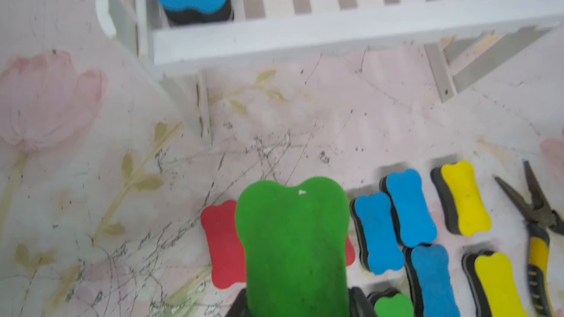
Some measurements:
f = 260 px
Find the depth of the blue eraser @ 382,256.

Depth: 9.7 inches.

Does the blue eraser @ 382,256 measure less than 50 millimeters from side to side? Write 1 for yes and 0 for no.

1

